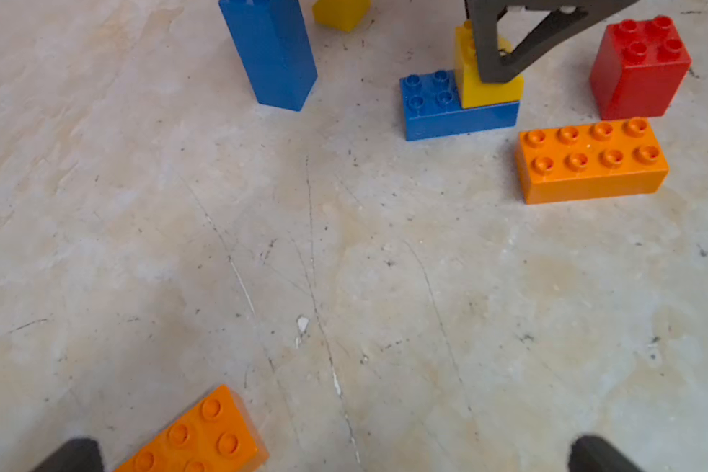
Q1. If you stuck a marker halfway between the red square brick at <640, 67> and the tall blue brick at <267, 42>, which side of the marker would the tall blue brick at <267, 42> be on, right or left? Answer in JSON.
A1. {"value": "left"}

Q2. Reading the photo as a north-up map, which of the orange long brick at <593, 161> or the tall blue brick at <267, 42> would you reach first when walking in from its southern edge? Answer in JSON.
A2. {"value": "the orange long brick"}

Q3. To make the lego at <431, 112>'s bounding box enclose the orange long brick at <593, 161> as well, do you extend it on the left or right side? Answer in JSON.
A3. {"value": "right"}

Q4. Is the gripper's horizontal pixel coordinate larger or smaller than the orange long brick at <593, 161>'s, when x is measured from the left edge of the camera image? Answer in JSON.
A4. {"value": "smaller"}

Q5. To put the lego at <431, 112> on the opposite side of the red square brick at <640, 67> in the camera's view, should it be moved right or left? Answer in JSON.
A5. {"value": "right"}

